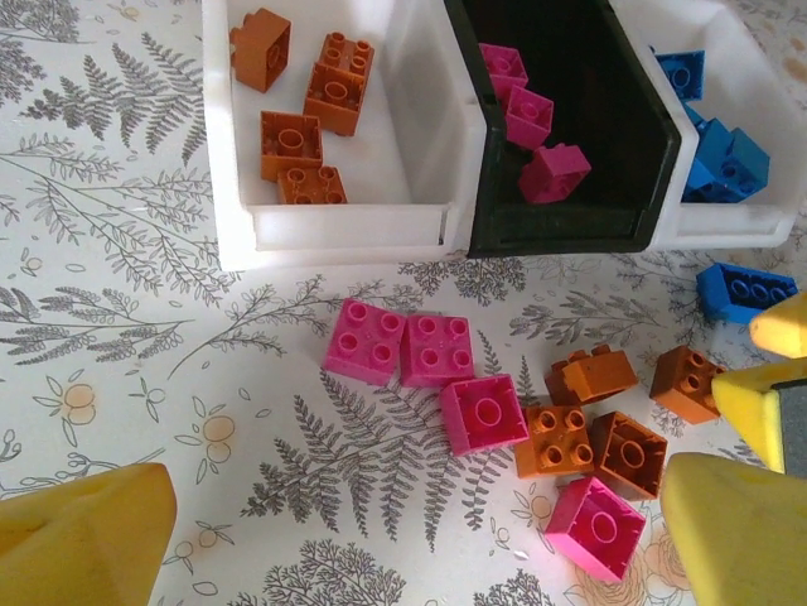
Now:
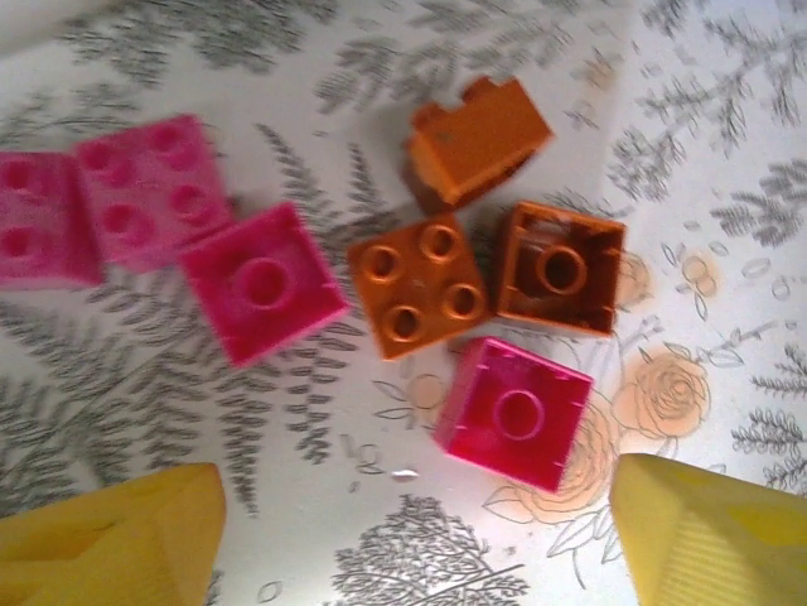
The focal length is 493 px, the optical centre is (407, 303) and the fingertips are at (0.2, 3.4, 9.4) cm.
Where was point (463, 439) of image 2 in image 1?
[574, 531]
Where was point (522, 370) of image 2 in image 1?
[608, 502]
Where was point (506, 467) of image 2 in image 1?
[596, 555]
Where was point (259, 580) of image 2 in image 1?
[426, 595]
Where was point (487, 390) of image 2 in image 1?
[589, 507]
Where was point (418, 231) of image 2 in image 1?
[566, 410]
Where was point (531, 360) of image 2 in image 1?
[614, 497]
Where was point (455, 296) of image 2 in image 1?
[579, 450]
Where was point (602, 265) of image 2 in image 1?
[653, 459]
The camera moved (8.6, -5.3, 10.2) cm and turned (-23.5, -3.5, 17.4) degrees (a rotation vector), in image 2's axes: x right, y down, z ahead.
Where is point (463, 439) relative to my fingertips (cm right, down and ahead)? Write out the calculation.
In image 1: (574, 531)
Lens distortion: small
Without the rotation = (574, 531) rotated by (23.5, 3.5, -17.4) degrees = (623, 260)
Parallax in y = 260 − 439 = -179 px
Pixels from centre = 260 − 303 = -43 px
Depth = (focal length × move down − pixels from centre × move ahead) ÷ parallax = (493 × (-5.3) − (-43) × 10.2) ÷ (-179) = (-2612.9 − (-438.6)) ÷ (-179) = -2174.3 ÷ (-179) = 12.1 cm
Right of the camera = (x − centre x) × depth ÷ focal length = (463 − 407) × 12.1 ÷ 493 = 1.4 cm
Down from the camera = (y − centre y) × depth ÷ focal length = (439 − 303) × 12.1 ÷ 493 = 3.3 cm
Offset = (right, down, depth) − fingertips = (1.4, 3.3, 12.1) − (0.2, 3.4, 9.4) = (1.2, -0.1, 2.7) cm
Between the fingers? no
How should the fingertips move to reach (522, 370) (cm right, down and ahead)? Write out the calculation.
In image 1: (608, 502)
Lens distortion: small
Without the rotation = (608, 502) rotated by (23.5, 3.5, -17.4) degrees = (652, 225)
Parallax in y = 225 − 370 = -145 px
Pixels from centre = 225 − 303 = -78 px
Depth = (focal length × move down − pixels from centre × move ahead) ÷ parallax = (493 × (-5.3) − (-78) × 10.2) ÷ (-145) = (-2612.9 − (-795.6)) ÷ (-145) = -1817.3 ÷ (-145) = 12.5 cm
Right of the camera = (x − centre x) × depth ÷ focal length = (522 − 407) × 12.5 ÷ 493 = 2.9 cm
Down from the camera = (y − centre y) × depth ÷ focal length = (370 − 303) × 12.5 ÷ 493 = 1.7 cm
Offset = (right, down, depth) − fingertips = (2.9, 1.7, 12.5) − (0.2, 3.4, 9.4) = (2.7, -1.7, 3.1) cm
Between the fingers? no
